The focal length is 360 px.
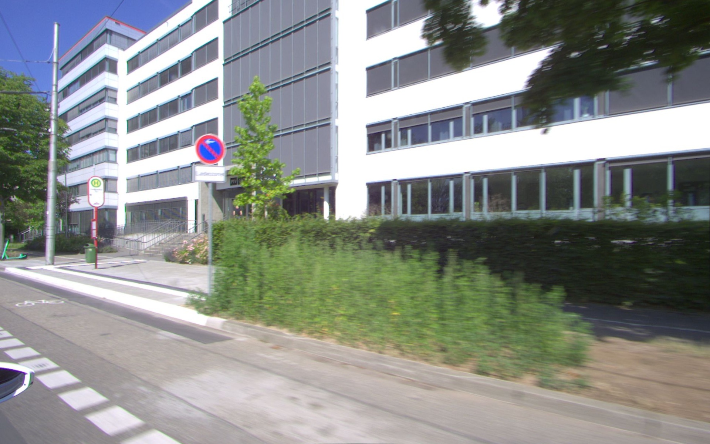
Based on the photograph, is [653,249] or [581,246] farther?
[581,246]

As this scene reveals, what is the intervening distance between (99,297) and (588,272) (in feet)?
37.1

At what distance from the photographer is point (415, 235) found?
9.46 meters

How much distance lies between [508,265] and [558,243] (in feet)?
3.54

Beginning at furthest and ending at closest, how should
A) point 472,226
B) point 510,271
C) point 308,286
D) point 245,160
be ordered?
point 245,160 → point 472,226 → point 510,271 → point 308,286

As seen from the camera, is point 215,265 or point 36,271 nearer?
point 215,265

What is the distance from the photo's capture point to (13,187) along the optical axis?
22576mm

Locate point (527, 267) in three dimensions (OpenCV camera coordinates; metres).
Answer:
(3.68, 0.80, 7.79)

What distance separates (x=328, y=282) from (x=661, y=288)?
5.96m

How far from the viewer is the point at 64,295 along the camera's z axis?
9396mm

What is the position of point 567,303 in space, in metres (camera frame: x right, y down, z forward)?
(4.31, 1.46, 7.39)

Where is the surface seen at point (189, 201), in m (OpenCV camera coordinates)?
(-14.48, -2.28, 31.70)

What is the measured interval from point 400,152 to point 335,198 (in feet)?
16.2

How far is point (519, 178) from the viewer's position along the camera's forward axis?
60.7ft

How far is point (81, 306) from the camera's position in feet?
25.8

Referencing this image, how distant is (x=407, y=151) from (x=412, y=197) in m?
8.10

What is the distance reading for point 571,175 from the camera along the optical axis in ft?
56.1

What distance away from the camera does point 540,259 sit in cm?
769

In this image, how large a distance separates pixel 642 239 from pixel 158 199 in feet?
123

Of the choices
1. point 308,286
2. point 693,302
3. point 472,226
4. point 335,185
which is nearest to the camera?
point 308,286

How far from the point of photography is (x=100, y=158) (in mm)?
40391

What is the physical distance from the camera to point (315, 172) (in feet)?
71.4

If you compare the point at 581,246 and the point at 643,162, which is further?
the point at 643,162
